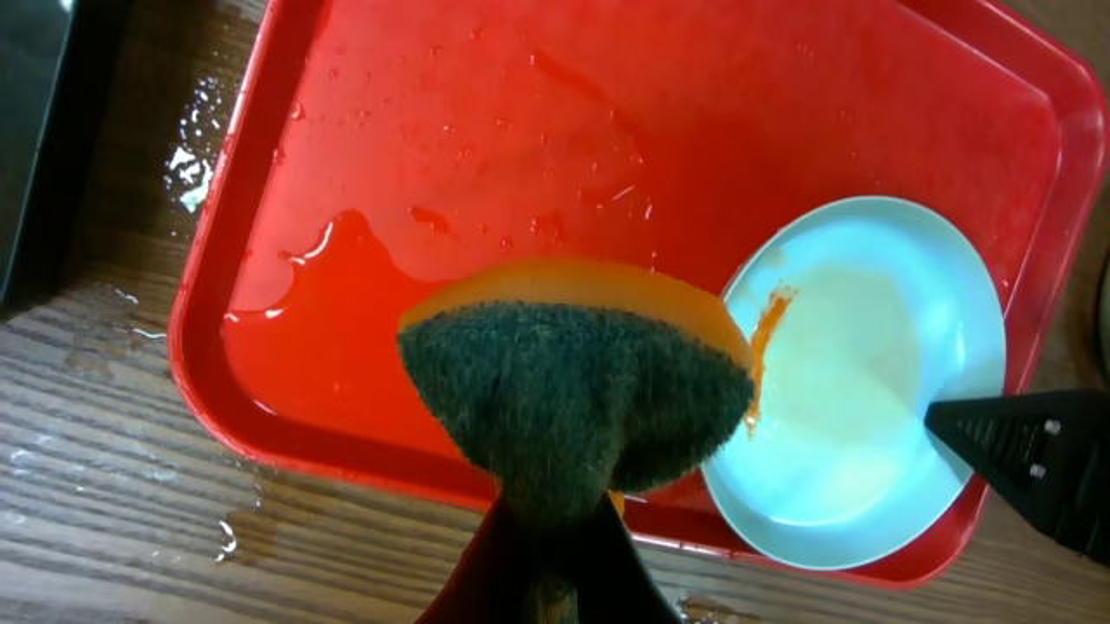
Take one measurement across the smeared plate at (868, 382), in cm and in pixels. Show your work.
Physical span ≈ 18.7 cm
Opposite edges: (834, 569), (883, 198)
Span in pixels = √((883 - 834)² + (569 - 198)²) = 374 px
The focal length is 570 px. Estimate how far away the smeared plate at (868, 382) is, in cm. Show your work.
Depth = focal length × physical span / span in pixels = 570 × 18.7 / 374 = 28.5 cm
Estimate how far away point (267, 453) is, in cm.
20.7
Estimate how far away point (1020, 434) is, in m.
0.262
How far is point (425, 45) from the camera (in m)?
0.221
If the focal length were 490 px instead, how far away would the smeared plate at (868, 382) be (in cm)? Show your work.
Depth = focal length × physical span / span in pixels = 490 × 18.7 / 374 = 24.5 cm
